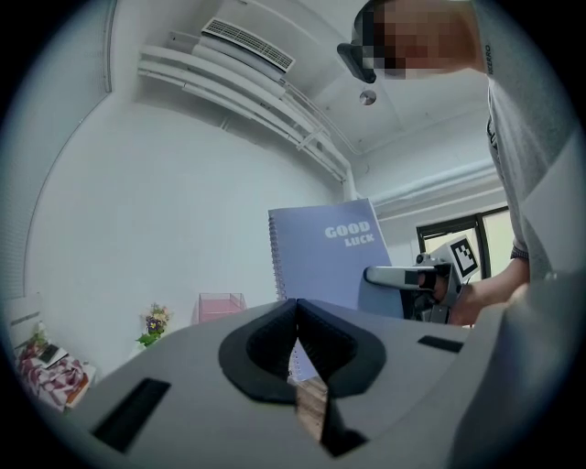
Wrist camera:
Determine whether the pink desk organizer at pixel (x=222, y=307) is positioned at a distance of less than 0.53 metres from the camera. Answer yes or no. No
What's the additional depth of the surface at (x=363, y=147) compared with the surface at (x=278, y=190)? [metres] 0.46
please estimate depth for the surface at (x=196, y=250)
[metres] 0.87
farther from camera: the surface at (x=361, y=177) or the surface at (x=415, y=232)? surface at (x=361, y=177)
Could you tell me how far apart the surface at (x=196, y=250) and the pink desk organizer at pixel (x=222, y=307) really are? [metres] 0.45
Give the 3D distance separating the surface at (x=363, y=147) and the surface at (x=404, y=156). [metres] 0.70
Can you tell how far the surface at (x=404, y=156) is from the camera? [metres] 1.50
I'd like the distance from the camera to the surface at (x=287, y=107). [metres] 1.09
